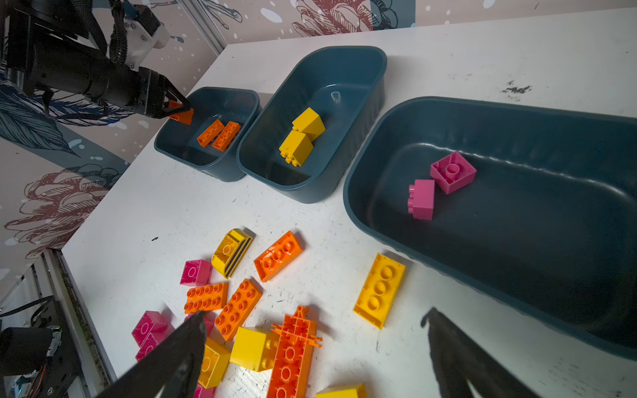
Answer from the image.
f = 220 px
If the image is read out row by row starting from the top, is the small orange brick located at column 217, row 145 reached before the magenta brick located at column 195, row 277?
Answer:
yes
Measuring x from the photo's centre, increasing to the left, is the pink lego located at column 452, row 171's horizontal error positive or negative?
Answer:
negative
Suppose two copies of the small orange brick located at column 217, row 145 slid sideways at the same speed in opposite directions. Which way, left or right, is the one that exits the photo first going?
Answer:
left
If I exchange the positions of the magenta brick located at column 195, row 277 and the yellow oblong lego located at column 372, row 307, which way does the magenta brick located at column 195, row 277 travel in this photo, left or right?
Answer:
right
If you stood behind the lens, would the magenta brick located at column 195, row 277 be on your right compared to the pink lego located at column 452, row 171?
Answer:
no
